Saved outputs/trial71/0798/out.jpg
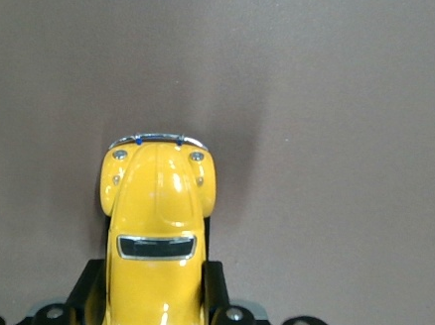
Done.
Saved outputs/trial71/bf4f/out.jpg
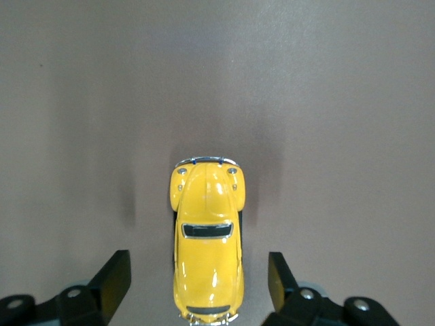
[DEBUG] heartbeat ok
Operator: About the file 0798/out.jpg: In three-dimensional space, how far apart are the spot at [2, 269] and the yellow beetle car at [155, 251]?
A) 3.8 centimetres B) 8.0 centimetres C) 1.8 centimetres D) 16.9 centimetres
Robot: B) 8.0 centimetres
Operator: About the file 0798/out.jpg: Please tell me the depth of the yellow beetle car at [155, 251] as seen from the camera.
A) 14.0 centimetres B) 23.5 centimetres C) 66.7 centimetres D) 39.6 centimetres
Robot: A) 14.0 centimetres
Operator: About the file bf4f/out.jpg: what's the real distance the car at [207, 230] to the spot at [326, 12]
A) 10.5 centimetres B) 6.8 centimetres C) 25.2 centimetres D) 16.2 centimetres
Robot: D) 16.2 centimetres
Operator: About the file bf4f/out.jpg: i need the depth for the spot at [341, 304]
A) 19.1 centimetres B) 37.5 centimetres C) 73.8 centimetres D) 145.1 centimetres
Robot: A) 19.1 centimetres
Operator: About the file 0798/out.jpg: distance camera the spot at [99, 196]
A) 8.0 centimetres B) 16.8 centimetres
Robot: B) 16.8 centimetres
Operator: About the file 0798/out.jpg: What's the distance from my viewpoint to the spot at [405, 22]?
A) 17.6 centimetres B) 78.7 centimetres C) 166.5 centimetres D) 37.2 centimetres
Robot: A) 17.6 centimetres
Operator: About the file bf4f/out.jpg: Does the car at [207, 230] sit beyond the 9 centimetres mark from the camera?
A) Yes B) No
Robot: A) Yes
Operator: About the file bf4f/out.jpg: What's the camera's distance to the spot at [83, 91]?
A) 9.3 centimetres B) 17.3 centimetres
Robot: B) 17.3 centimetres
